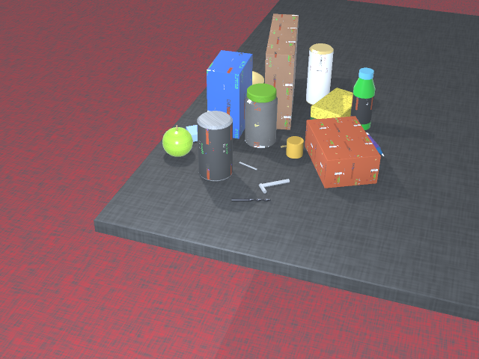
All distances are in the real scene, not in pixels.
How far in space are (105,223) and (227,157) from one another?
0.844ft

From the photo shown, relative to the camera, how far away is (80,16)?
12.587ft

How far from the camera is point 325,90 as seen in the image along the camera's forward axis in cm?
151.1

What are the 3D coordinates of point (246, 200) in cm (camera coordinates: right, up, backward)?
(1.3, -3.8, -122.7)

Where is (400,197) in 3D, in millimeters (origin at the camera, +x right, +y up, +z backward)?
(298, -34, -1244)

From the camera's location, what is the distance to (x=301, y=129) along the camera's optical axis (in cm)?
144.9

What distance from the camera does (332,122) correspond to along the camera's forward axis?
1.347 metres

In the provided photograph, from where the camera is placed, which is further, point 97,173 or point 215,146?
point 97,173

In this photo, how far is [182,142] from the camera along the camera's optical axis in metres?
1.321

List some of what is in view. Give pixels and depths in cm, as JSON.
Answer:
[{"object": "hex key", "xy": [272, 184], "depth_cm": 126.9}, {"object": "box", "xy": [282, 64], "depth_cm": 136.1}]

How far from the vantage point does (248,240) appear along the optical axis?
1.140 meters

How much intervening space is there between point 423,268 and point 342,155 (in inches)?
10.68

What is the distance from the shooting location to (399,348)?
1829 mm

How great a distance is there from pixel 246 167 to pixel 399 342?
0.822m

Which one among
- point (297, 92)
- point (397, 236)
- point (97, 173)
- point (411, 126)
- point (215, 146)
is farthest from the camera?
point (97, 173)

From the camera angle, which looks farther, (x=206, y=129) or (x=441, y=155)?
(x=441, y=155)

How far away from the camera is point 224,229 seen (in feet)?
3.814

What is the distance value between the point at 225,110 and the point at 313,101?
0.247 m
